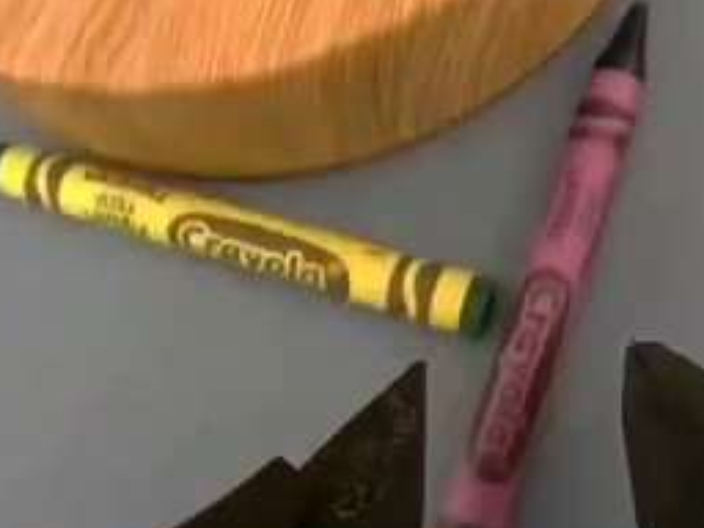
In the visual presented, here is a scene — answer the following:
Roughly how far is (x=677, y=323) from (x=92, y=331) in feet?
0.288

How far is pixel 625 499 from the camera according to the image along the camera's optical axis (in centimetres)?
11.8

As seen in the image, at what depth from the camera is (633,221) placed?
0.127 m

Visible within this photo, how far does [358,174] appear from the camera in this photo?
0.454 feet

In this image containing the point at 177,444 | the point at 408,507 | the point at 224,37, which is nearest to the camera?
the point at 408,507

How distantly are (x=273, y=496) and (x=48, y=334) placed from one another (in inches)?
3.37

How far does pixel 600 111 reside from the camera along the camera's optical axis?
125 millimetres

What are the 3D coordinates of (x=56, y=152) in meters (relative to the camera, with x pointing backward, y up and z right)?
(-0.151, 0.019, -0.049)

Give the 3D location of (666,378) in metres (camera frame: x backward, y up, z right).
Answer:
(-0.092, -0.012, 0.033)

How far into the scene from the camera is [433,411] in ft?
0.415

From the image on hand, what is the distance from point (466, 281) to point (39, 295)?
0.069 metres

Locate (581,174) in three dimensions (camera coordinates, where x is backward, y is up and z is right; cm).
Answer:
(-12.3, 1.3, 3.2)

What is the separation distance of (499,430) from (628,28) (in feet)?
0.200

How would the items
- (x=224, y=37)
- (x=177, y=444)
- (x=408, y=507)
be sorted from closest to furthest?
(x=408, y=507) → (x=224, y=37) → (x=177, y=444)

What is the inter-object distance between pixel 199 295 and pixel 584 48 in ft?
0.232

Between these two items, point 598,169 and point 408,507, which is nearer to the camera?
point 408,507

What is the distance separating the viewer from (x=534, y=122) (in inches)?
5.28

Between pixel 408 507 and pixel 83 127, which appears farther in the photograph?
pixel 83 127

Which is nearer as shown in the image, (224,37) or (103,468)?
(224,37)

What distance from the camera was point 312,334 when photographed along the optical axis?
0.438 feet

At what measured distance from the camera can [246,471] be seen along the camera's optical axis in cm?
13.1

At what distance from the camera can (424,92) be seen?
0.419 feet

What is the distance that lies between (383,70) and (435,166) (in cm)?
2.2
